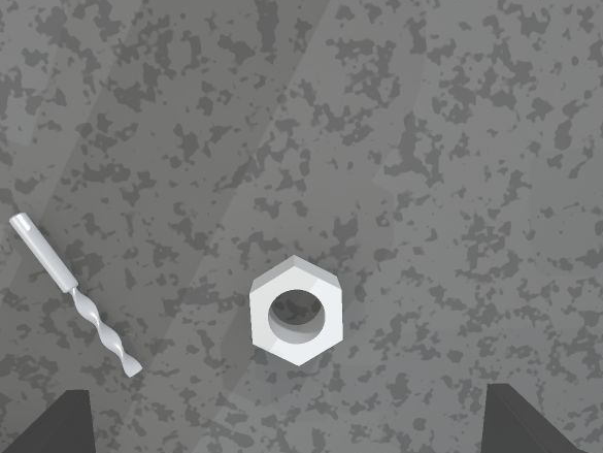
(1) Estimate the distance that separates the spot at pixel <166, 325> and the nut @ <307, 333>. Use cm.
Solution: 5.6 centimetres
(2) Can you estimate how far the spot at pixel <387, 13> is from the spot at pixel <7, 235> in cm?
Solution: 16.1 centimetres
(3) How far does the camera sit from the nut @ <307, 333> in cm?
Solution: 15.5 centimetres
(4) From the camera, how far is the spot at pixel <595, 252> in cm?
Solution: 16.3 centimetres
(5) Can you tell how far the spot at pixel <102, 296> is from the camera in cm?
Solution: 16.1 centimetres
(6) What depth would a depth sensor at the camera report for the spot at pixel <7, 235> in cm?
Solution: 15.6 centimetres
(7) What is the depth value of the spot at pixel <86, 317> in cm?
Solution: 15.8 centimetres
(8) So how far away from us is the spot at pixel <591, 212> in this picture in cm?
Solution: 16.0 centimetres
